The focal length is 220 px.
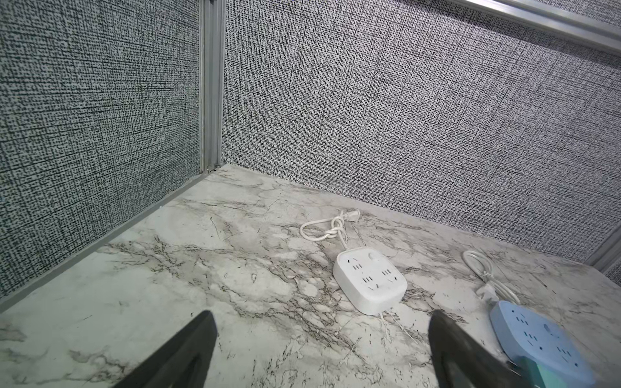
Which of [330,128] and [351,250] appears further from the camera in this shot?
[330,128]

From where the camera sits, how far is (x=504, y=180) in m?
0.615

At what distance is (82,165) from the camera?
31.9 centimetres

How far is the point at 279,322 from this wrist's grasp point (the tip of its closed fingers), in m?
0.206

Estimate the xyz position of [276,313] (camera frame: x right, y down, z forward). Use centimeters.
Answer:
(-5.6, 13.8, 27.9)

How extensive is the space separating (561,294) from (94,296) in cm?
82.9

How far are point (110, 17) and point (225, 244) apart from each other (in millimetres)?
348

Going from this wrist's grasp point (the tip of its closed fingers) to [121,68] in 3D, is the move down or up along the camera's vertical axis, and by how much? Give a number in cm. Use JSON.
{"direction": "up", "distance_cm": 24.4}

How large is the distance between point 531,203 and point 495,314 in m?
0.464

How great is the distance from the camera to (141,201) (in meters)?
0.443

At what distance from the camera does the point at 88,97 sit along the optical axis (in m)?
0.306

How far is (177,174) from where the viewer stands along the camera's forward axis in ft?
1.755

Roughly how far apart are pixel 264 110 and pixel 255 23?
0.590 feet

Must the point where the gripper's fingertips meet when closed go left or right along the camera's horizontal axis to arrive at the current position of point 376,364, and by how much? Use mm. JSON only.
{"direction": "right", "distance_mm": 68}

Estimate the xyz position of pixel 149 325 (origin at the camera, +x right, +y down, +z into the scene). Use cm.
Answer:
(-18.4, 12.7, 23.3)

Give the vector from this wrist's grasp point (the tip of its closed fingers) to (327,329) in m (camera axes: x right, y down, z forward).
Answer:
(0.010, 0.106, 0.184)

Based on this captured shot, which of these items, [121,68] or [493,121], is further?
[493,121]

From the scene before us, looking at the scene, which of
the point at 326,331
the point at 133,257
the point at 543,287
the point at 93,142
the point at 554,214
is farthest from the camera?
the point at 554,214

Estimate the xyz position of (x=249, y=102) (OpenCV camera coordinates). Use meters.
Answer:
(-0.190, -0.243, 0.587)

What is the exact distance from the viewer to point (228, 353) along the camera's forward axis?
229mm

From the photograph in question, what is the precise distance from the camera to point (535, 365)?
0.907 ft

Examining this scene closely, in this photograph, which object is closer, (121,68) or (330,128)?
(121,68)

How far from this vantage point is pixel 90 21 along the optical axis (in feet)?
0.945

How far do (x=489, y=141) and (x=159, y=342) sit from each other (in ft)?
2.516

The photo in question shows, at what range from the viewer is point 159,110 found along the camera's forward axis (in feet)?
1.425

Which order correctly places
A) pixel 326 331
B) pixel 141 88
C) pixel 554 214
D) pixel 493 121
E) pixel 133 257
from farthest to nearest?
pixel 554 214, pixel 493 121, pixel 141 88, pixel 133 257, pixel 326 331

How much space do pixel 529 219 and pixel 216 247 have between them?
2.795 feet
